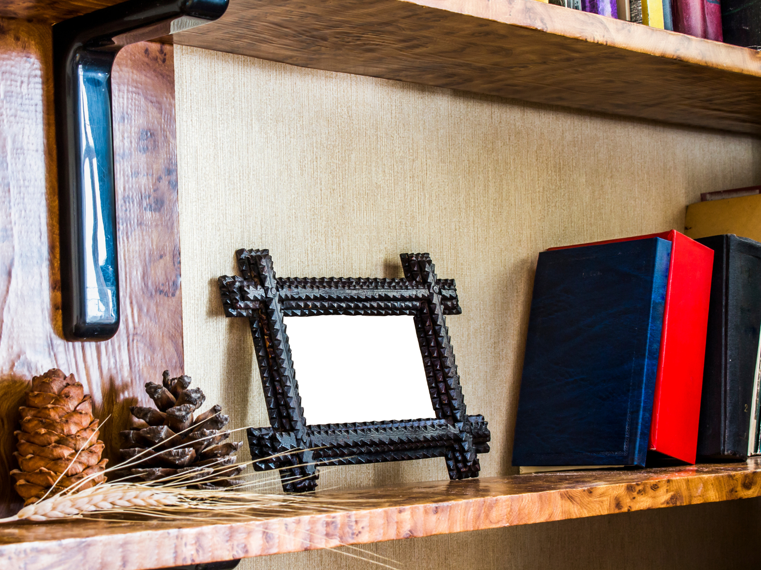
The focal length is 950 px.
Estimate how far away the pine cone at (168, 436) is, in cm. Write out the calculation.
Opposite edges: (109, 473), (240, 473)
True span ≈ 11.3 cm
Apparent span = 240 - 109 = 131 px
Distance from the camera = focal length · true span / apparent span = 950 · 11.3 / 131 = 81.9 cm
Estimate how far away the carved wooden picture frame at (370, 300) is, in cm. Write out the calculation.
Opposite edges: (247, 431), (490, 432)
True span ≈ 25.5 cm
Apparent span = √((490 - 247)² + (432 - 431)²) = 243 px
Distance from the camera = focal length · true span / apparent span = 950 · 25.5 / 243 = 99.7 cm
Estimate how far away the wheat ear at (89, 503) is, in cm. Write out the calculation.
Opposite edges: (20, 511), (185, 493)
True span ≈ 12.0 cm
Apparent span = √((185 - 20)² + (511 - 493)²) = 166 px
Distance from the camera = focal length · true span / apparent span = 950 · 12.0 / 166 = 68.7 cm
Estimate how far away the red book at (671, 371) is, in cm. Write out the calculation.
Opposite edges: (582, 243), (693, 463)
True span ≈ 29.3 cm
Apparent span = √((693 - 582)² + (463 - 243)²) = 246 px
Distance from the camera = focal length · true span / apparent span = 950 · 29.3 / 246 = 113.2 cm
